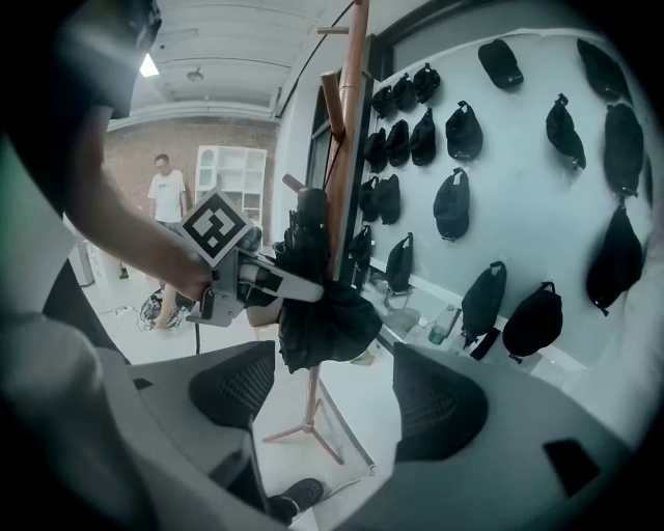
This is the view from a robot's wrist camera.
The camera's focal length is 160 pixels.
The spot at [256, 140] from the spot at [210, 205], distance, in cm? Return JSON. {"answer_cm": 289.2}
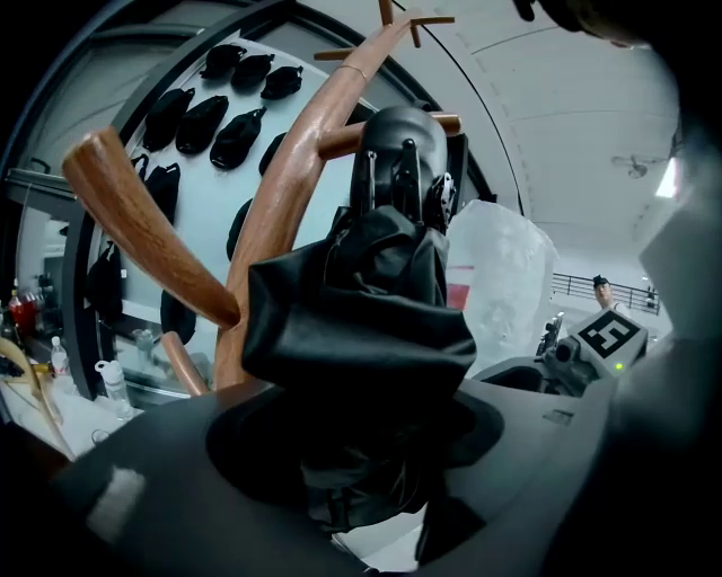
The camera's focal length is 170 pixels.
The spot at [273, 178] from the spot at [207, 259], distance, in cm? Return JSON. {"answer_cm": 60.0}
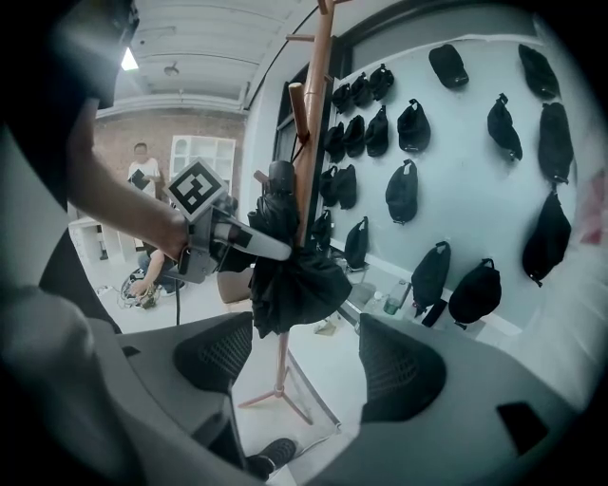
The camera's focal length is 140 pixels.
The spot at [332, 162] from the spot at [268, 224], distance, in cm? Return JSON. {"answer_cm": 89.3}
